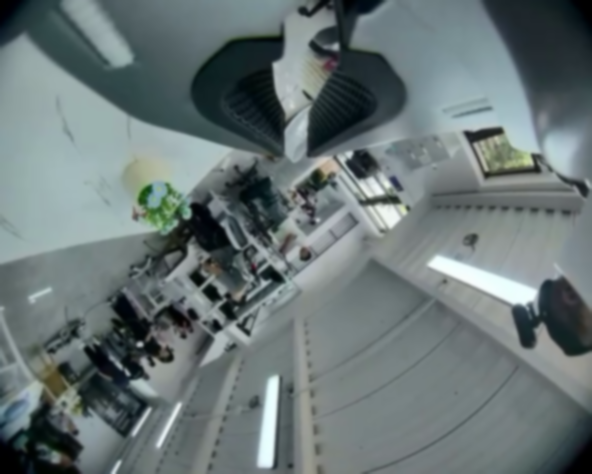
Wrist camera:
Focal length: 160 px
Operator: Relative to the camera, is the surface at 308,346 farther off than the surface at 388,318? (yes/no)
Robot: yes
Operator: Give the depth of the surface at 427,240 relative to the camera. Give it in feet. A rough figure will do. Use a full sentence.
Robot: The scene depth at the surface at 427,240 is 7ft.
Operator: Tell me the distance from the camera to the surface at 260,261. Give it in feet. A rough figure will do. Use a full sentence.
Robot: Seen from the camera, the surface at 260,261 lies at a depth of 8ft.
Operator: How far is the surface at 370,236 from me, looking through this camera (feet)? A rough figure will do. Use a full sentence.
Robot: The range from the camera to the surface at 370,236 is 16ft.
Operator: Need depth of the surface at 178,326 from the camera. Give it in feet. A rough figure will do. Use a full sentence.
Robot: Relative to the camera, the surface at 178,326 sits at a depth of 14ft.
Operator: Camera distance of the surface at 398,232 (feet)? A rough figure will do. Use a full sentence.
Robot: The z-distance from the camera to the surface at 398,232 is 9ft.
